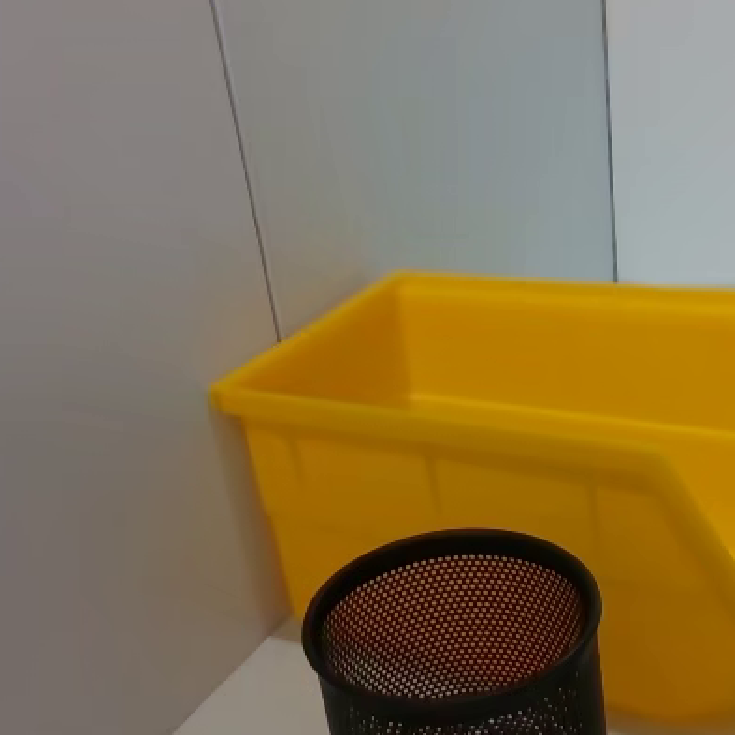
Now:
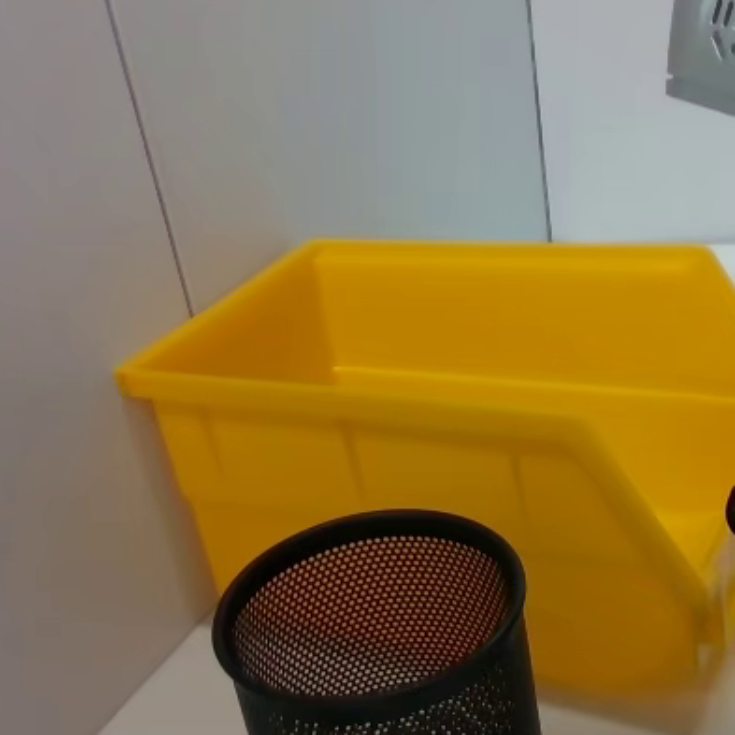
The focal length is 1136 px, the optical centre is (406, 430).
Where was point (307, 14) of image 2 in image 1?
[404, 57]
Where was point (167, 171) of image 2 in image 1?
[267, 201]
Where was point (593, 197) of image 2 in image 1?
[669, 241]
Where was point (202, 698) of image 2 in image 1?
[274, 707]
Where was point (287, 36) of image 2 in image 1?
[384, 78]
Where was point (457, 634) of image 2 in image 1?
[529, 654]
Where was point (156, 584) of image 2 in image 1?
[235, 594]
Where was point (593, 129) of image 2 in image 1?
[672, 176]
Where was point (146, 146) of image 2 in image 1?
[250, 177]
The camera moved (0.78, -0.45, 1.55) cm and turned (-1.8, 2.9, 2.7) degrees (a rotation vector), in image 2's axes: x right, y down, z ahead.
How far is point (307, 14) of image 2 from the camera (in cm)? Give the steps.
In image 1: (404, 57)
Lens distortion: small
Without the rotation = (404, 57) rotated by (1.8, -2.9, -2.7) degrees = (327, 18)
Disparity in x = 327 - 307 = 20 px
Pixels from centre = 327 - 406 = -79 px
Depth = (focal length * move right - pixels from centre * move ahead) / disparity = (1136 * 0.78 - (-79) * 1.55) / 20 = (886.08 - (-122.45)) / 20 = 1008.53 / 20 = 50.4 cm
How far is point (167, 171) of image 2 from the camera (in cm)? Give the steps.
In image 1: (267, 201)
Lens distortion: small
Without the rotation = (267, 201) rotated by (1.8, -2.9, -2.7) degrees = (195, 170)
Disparity in x = 195 - 167 = 28 px
Pixels from centre = 195 - 406 = -211 px
Depth = (focal length * move right - pixels from centre * move ahead) / disparity = (1136 * 0.78 - (-211) * 1.55) / 28 = (886.08 - (-327.05)) / 28 = 1213.13 / 28 = 43.3 cm
